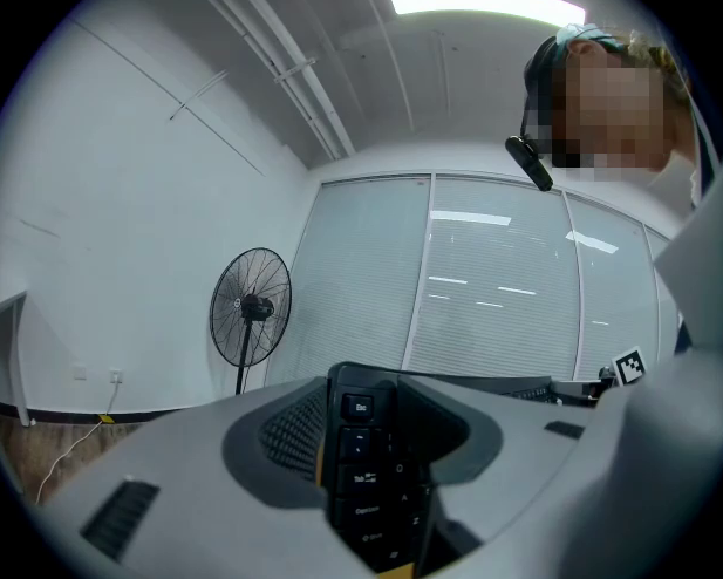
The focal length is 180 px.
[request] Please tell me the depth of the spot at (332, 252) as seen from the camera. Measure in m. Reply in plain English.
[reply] In camera coordinates, the spot at (332, 252) has a depth of 1.36 metres.
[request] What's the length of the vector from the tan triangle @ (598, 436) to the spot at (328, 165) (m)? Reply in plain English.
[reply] I don't see any tan triangle in this image.
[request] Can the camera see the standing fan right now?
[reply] Yep.
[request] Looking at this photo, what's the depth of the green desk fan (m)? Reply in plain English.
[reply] I can't find the green desk fan in this picture.
